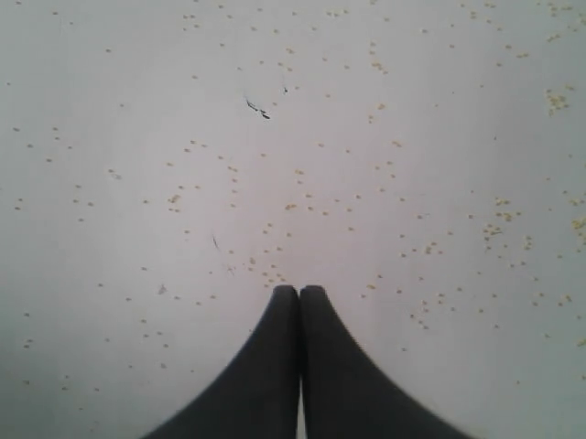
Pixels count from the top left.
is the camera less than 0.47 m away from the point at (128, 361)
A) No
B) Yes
B
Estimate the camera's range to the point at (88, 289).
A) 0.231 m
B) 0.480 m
A
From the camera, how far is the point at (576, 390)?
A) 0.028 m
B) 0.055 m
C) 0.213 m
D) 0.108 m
C
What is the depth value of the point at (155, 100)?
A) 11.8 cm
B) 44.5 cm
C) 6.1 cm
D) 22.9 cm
D
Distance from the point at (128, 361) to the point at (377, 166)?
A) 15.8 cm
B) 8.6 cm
A
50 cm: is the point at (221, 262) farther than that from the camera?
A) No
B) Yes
A
